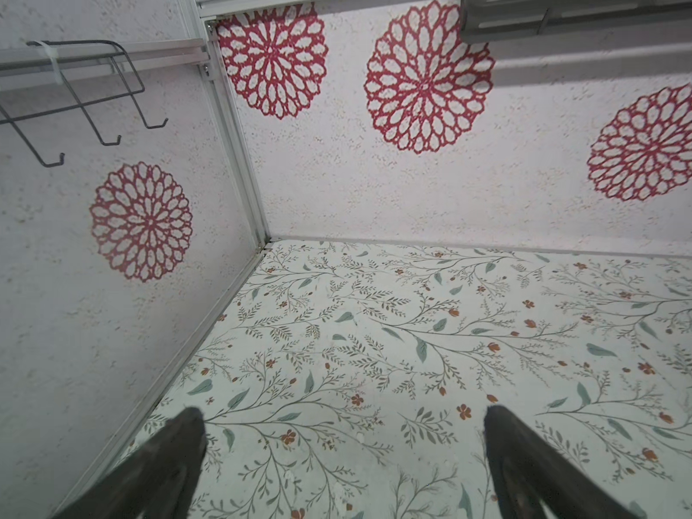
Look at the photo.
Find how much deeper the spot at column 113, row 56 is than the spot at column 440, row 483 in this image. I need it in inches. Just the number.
2.5
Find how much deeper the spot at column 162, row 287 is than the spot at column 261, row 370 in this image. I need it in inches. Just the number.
2.7
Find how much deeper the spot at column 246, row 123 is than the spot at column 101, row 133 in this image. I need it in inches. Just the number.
8.7
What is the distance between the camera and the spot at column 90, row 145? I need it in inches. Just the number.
14.6
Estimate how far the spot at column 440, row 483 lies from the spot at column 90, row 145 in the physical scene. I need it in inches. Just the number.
21.6
